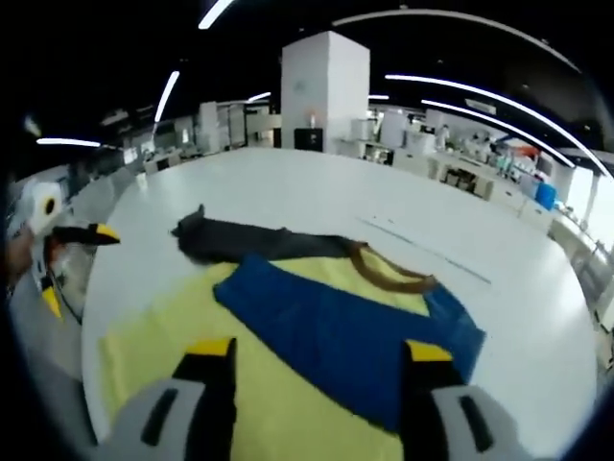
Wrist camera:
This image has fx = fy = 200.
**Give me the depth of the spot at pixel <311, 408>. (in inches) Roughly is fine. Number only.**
5

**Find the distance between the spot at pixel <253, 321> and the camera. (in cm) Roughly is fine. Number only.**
20

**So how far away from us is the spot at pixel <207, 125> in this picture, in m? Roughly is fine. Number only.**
4.24

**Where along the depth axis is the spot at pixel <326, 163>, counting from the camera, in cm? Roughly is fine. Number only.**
83

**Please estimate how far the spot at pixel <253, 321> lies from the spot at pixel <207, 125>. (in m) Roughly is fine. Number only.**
6.02

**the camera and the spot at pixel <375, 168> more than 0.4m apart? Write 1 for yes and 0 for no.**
1

